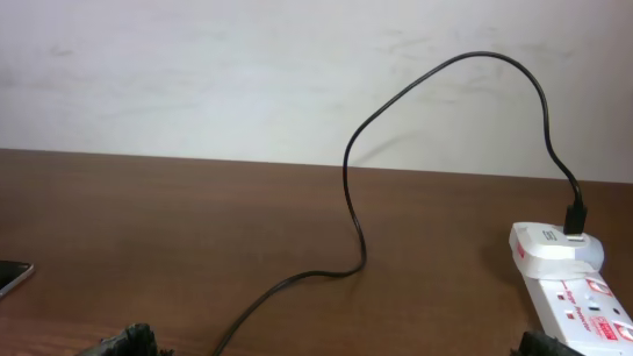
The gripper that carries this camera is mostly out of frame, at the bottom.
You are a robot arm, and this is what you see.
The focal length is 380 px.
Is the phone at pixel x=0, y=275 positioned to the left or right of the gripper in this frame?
left
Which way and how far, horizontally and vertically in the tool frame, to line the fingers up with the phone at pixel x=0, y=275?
left by 0.344 metres; down by 0.147 metres
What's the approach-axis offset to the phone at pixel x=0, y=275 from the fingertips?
around 0.241 metres
